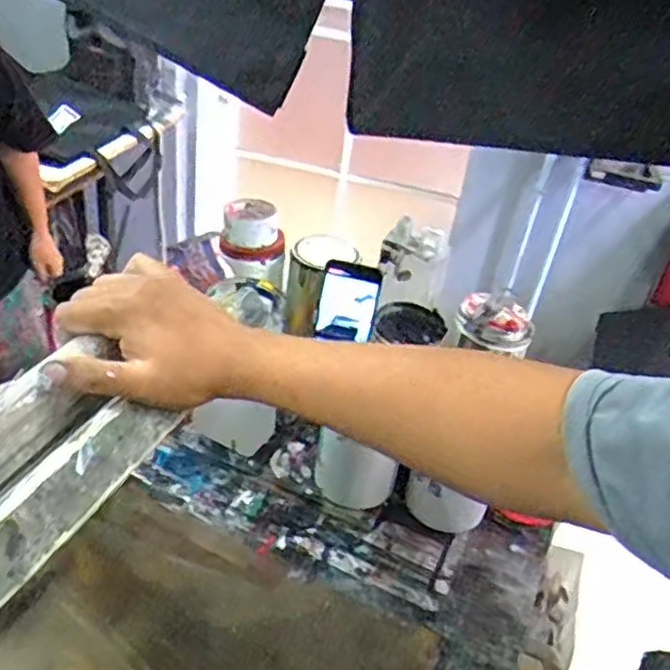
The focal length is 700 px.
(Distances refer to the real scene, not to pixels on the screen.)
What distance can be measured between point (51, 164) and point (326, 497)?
1188 mm

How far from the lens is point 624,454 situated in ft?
1.165

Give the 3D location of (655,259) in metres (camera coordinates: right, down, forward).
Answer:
(1.088, -0.256, 2.385)

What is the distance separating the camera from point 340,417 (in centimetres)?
44.5

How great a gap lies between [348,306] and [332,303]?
0.072 ft

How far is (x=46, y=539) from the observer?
385 mm

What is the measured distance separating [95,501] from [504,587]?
22.42 inches

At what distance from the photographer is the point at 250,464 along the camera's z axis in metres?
0.893

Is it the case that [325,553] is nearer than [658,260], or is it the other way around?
[325,553]

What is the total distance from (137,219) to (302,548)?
4.903 feet

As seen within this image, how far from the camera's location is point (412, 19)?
1.699ft

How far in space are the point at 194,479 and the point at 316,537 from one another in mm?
169

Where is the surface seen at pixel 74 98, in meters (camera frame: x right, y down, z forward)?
(-0.720, -0.653, 1.940)

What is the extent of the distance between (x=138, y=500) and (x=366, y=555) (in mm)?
280

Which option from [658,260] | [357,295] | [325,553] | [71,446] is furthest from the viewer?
[658,260]

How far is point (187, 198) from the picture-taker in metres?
2.621

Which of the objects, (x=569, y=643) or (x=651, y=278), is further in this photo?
(x=651, y=278)

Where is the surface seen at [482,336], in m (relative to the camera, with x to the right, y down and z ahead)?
(0.209, 0.002, 0.997)

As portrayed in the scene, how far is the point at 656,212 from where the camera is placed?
2.186 metres

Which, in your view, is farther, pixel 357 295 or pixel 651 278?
pixel 651 278

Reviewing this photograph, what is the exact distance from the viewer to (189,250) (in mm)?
995

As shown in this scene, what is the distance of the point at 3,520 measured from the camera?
371 mm

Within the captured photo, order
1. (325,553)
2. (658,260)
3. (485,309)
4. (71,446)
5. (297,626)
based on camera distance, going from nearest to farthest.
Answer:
(71,446) < (297,626) < (325,553) < (485,309) < (658,260)
